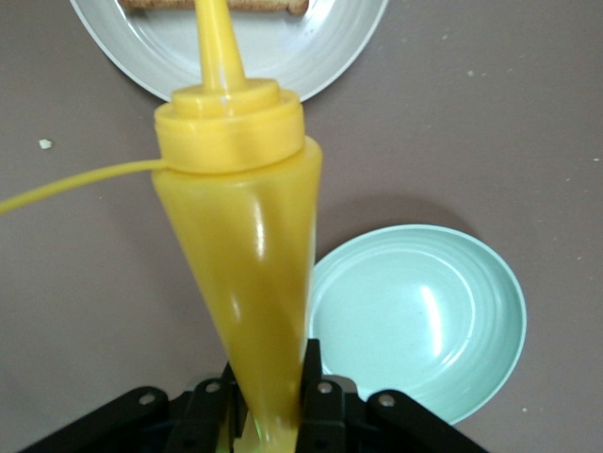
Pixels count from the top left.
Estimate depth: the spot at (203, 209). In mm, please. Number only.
90
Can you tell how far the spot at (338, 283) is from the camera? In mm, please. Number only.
293
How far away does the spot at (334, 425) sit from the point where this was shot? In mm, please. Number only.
93
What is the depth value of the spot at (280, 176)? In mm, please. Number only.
91
